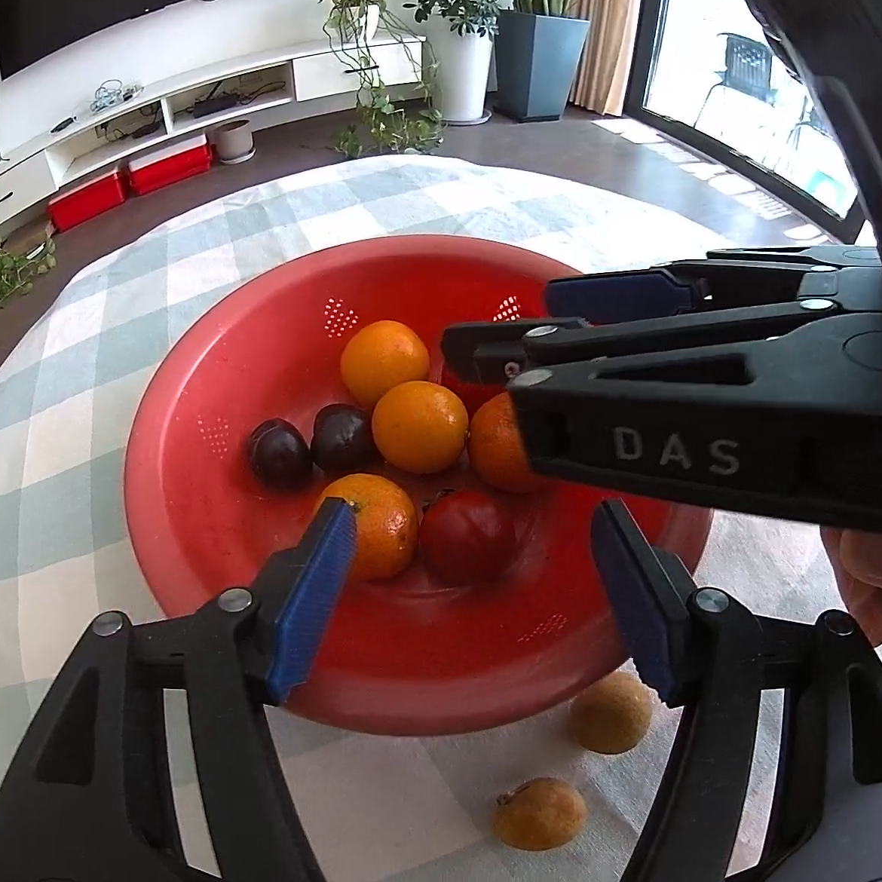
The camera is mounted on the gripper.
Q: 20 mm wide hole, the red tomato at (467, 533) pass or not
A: No
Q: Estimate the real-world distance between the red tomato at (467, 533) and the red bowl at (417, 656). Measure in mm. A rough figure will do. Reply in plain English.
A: The estimated distance from the red bowl at (417, 656) to the red tomato at (467, 533) is 43 mm.
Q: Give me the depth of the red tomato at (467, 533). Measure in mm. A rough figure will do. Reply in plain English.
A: From the look of it, the red tomato at (467, 533) is 144 mm from the camera.
